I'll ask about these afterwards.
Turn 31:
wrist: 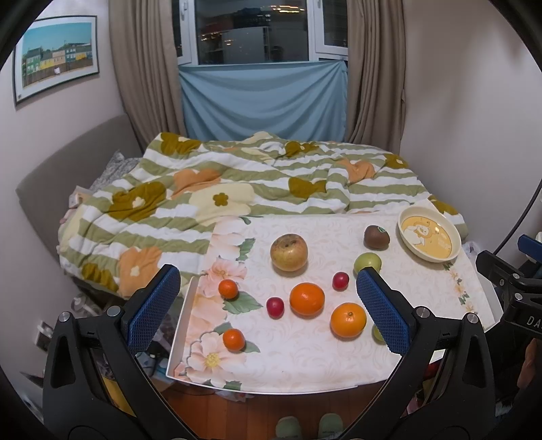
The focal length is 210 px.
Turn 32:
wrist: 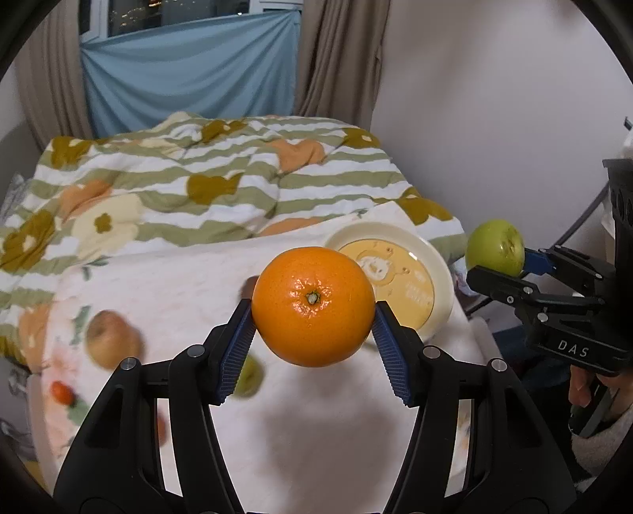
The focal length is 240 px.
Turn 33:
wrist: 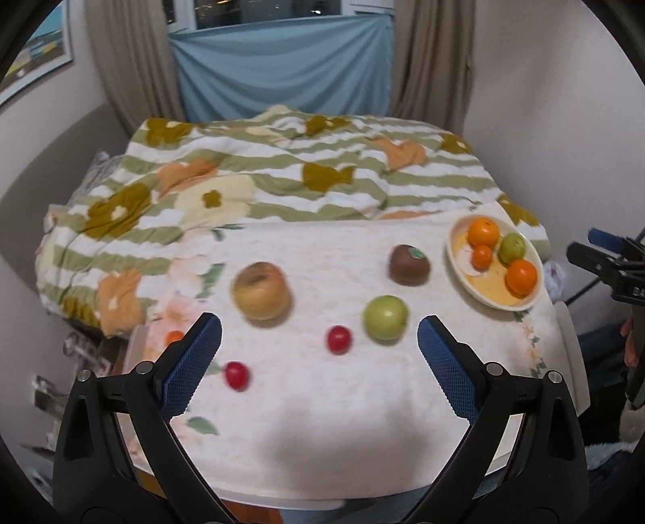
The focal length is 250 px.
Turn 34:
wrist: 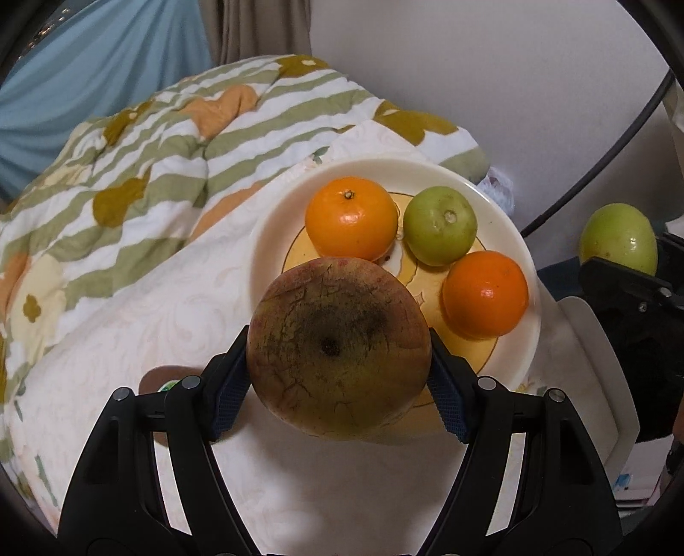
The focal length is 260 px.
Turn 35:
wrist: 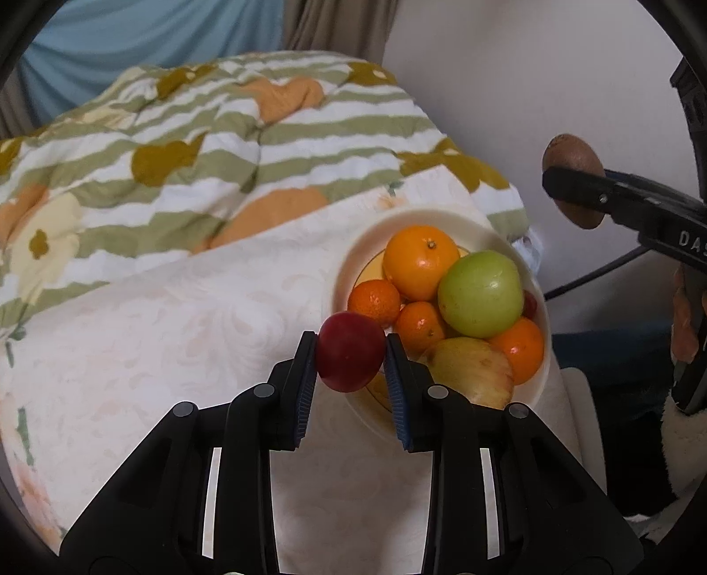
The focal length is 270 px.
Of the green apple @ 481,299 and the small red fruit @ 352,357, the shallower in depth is the small red fruit.
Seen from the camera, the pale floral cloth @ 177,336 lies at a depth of 168mm.
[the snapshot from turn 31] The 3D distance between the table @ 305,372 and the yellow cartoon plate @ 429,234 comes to 452mm.
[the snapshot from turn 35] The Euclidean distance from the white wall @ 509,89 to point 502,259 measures 721mm.
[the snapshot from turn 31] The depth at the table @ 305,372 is 237mm.
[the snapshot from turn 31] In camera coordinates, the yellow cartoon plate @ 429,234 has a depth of 429mm.
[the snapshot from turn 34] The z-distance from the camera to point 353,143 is 242mm.
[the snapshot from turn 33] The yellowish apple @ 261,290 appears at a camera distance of 274mm.
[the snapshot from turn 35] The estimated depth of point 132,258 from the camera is 340mm.
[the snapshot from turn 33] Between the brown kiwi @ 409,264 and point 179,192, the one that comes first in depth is the brown kiwi @ 409,264.
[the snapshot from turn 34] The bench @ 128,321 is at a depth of 154mm.
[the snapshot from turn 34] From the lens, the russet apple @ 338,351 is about 74mm away.
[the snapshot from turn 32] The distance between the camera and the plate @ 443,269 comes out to 324mm.
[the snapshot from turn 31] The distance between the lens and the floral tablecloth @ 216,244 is 459mm.
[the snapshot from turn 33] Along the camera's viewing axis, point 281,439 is 212mm out.
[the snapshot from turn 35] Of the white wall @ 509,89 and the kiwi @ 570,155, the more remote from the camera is the white wall.
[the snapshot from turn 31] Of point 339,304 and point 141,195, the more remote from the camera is point 141,195.
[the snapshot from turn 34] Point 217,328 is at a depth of 161mm.
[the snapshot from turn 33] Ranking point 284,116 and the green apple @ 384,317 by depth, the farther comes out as point 284,116.
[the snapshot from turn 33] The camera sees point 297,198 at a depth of 751mm.
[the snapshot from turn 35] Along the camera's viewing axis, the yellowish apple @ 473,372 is 123mm out.
